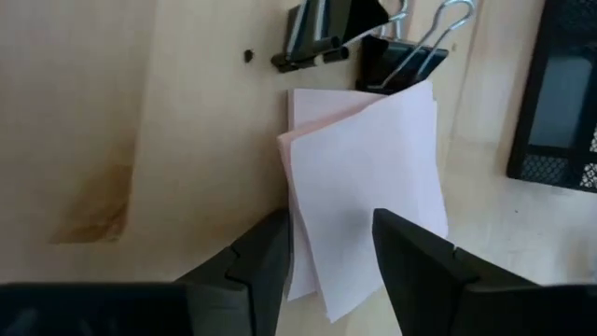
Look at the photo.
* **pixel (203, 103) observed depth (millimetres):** 87
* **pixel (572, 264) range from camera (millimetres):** 291
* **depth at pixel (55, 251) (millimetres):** 75
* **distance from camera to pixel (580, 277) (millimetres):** 311
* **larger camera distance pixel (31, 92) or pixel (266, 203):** pixel (266, 203)
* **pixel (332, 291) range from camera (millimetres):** 113
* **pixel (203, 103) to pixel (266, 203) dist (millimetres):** 39
